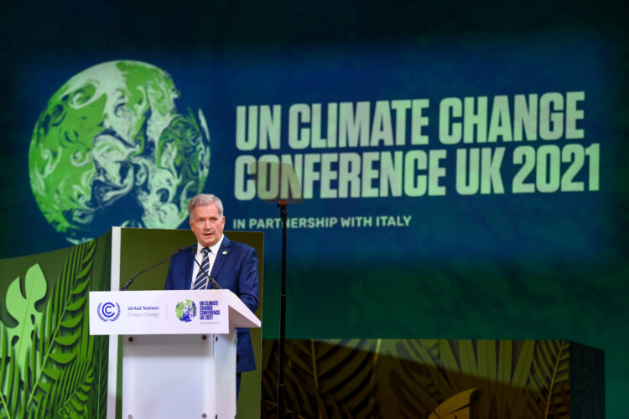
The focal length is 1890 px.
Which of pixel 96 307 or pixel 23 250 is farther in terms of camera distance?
pixel 23 250

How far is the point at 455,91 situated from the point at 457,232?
1.11 meters

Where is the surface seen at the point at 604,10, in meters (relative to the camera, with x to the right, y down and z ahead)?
(2.14, -1.47, 13.96)

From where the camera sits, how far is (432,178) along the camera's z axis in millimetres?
14391

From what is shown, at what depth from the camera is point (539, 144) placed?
14.0m

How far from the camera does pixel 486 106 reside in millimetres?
14312

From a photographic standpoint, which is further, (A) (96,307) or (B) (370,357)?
(B) (370,357)

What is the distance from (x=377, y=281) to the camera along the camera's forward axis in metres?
14.5

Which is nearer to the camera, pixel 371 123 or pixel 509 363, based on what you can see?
pixel 509 363

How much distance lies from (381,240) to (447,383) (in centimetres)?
456

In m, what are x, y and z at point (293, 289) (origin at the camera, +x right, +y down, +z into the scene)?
(-0.16, 0.63, 14.88)

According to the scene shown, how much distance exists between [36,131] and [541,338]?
513cm

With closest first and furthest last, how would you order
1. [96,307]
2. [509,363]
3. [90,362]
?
[96,307] → [90,362] → [509,363]

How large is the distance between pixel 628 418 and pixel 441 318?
1681 mm

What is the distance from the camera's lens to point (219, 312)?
251 inches

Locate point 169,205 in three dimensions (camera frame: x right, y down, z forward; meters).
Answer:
(-1.19, -0.03, 15.56)

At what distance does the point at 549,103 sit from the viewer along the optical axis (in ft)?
46.0

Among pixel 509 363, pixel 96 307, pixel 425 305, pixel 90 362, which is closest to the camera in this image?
pixel 96 307

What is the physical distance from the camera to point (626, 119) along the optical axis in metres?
13.6

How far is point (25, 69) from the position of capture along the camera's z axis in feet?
54.2

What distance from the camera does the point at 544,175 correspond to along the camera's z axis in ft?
45.6

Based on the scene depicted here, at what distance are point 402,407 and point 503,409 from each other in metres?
0.62

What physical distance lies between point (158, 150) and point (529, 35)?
3.41 metres
